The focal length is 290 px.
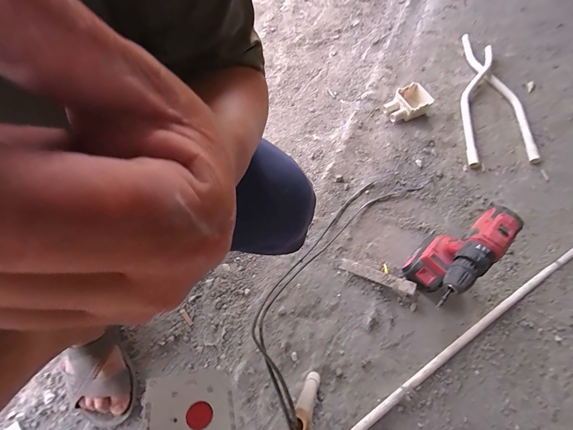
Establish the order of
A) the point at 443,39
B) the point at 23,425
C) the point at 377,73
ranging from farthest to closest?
the point at 443,39 > the point at 377,73 > the point at 23,425

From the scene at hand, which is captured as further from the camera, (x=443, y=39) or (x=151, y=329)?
(x=443, y=39)

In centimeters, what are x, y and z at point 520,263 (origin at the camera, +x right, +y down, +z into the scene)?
(52.9, 11.0, 65.5)

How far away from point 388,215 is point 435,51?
697 mm

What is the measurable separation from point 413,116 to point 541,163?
34.3 centimetres

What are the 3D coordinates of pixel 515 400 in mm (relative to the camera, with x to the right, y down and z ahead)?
(438, 354, 553)

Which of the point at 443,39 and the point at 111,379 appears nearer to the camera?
the point at 111,379

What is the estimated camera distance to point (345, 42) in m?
1.033

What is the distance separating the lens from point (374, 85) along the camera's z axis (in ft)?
2.953

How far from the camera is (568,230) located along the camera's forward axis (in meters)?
0.695

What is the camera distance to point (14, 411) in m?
0.544

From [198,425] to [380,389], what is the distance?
0.417m

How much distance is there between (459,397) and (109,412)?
0.656 m

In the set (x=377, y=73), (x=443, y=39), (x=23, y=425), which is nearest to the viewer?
(x=23, y=425)

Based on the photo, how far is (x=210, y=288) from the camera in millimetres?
642

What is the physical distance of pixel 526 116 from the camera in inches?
32.82

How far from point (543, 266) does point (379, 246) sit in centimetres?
36.6

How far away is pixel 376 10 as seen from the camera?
110.2 centimetres

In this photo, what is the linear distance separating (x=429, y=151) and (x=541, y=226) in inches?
12.25

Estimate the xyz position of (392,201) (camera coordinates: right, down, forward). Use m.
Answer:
(0.266, -0.034, 0.730)

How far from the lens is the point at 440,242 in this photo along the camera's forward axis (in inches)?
23.14

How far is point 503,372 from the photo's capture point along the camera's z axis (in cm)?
57.2

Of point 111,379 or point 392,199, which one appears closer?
point 111,379
